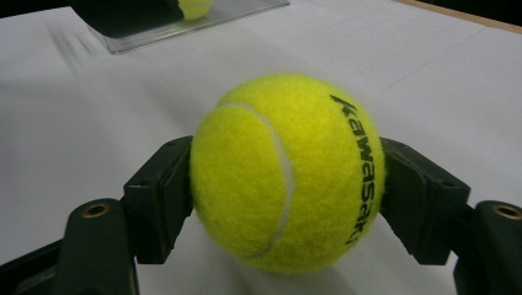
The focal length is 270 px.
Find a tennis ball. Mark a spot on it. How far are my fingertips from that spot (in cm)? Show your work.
Where the fingertips would meet: at (281, 162), depth ≈ 11.2 cm
Tennis ball: at (287, 156), depth ≈ 5.5 cm
Forward = object depth − fingertip depth = 5.5 − 11.2 = -5.7 cm
Right of the fingertips ≈ -0.3 cm
Down from the fingertips ≈ -0.5 cm
Straight-line distance = √(forward² + right² + down²) = √((-5.7)² + (-0.3)² + (-0.5)²) = 5.7 cm
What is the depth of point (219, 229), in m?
0.064
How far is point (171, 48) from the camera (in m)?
0.273
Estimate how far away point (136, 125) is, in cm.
18.7
